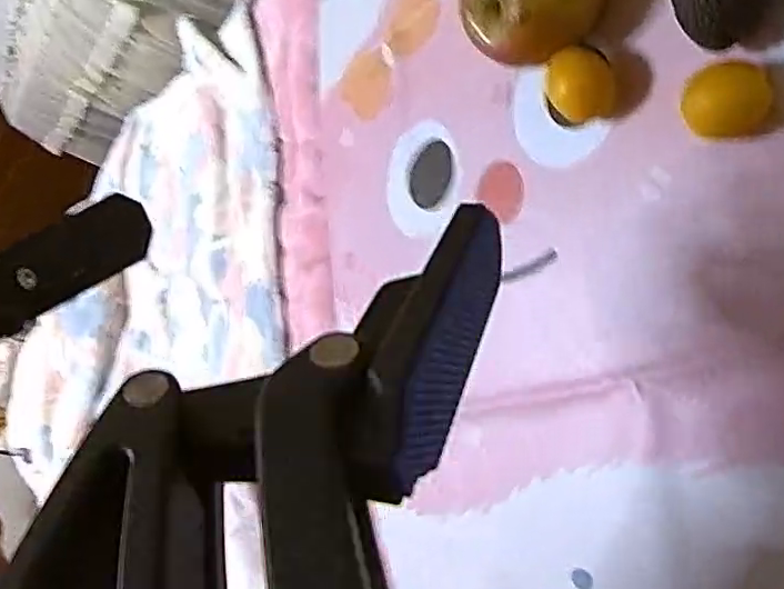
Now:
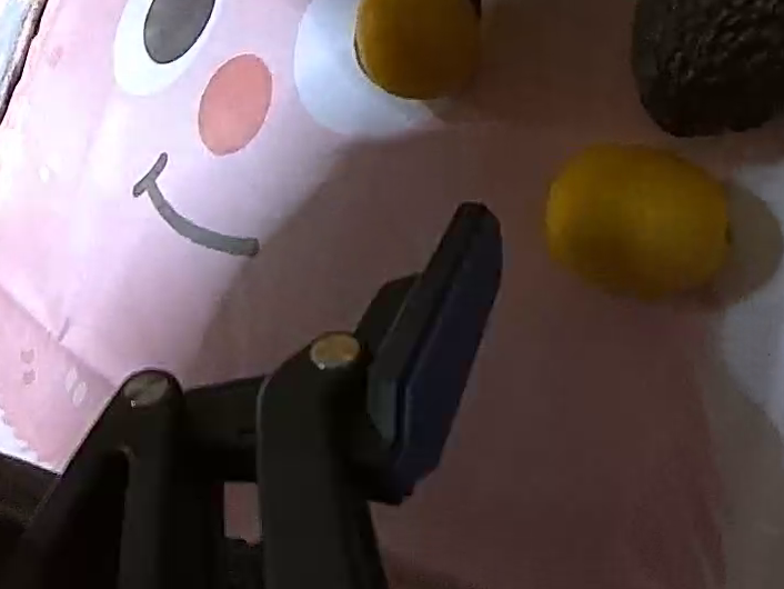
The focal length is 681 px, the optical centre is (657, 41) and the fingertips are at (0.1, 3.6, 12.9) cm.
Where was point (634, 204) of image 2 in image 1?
[721, 97]
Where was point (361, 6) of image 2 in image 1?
[545, 92]
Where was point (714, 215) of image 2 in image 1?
[754, 74]
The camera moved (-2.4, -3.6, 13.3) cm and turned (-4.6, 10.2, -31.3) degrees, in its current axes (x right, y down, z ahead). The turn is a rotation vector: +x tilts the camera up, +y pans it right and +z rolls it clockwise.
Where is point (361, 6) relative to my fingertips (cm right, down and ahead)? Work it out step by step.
Match in image 1: (545, 92)
Lens distortion: large, but it has little effect on this depth
With the camera's turn undone = (545, 92) rotated by (4.6, -10.2, 31.3) degrees = (425, -61)
Disparity in y = -61 - 6 = -67 px
Pixels from centre = -61 - 41 = -102 px
Depth = (focal length * move down - pixels from centre * move ahead) / disparity = (681 * (-3.6) - (-102) * 13.3) / (-67) = (-2451.6 - (-1356.6)) / (-67) = -1095 / (-67) = 16.3 cm
Right of the camera: about -7.6 cm
Down from the camera: about -0.9 cm
From the fingertips = (right, down, depth) - fingertips = (-7.6, -0.9, 16.3) - (0.1, 3.6, 12.9) = (-7.7, -4.5, 3.4) cm
Is that point where the fingertips would close? no
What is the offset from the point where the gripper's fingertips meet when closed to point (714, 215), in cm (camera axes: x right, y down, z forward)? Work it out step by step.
Match in image 1: (754, 74)
Lens distortion: small
With the camera's turn undone = (754, 74) rotated by (4.6, -10.2, 31.3) degrees = (621, 35)
Disparity in y = 35 - 215 = -180 px
Pixels from centre = 35 - 41 = -6 px
Depth = (focal length * move down - pixels from centre * move ahead) / disparity = (681 * (-3.6) - (-6) * 13.3) / (-180) = (-2451.6 - (-79.8)) / (-180) = -2371.8 / (-180) = 13.2 cm
Right of the camera = (x - centre x) * depth / focal length = (714 - 657) * 13.2 / 681 = 1.1 cm
Down from the camera = (y - centre y) * depth / focal length = (215 - 41) * 13.2 / 681 = 3.4 cm
From the fingertips = (right, down, depth) - fingertips = (1.1, 3.4, 13.2) - (0.1, 3.6, 12.9) = (1.0, -0.2, 0.3) cm
Is that point where the fingertips would close? yes
